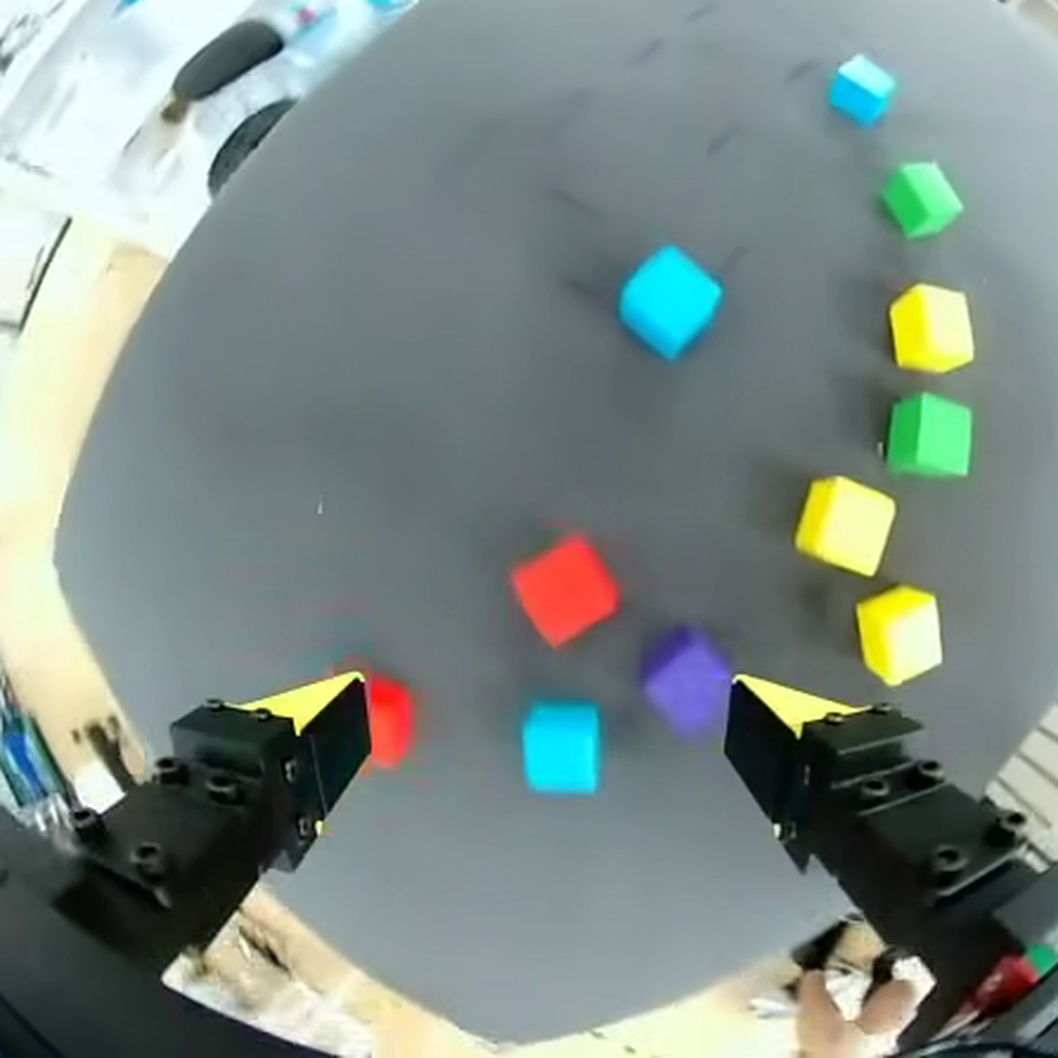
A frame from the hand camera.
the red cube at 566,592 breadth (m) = 0.04
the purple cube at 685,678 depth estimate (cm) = 18
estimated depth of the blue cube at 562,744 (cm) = 18
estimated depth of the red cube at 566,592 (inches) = 8
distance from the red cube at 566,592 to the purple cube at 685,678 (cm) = 6
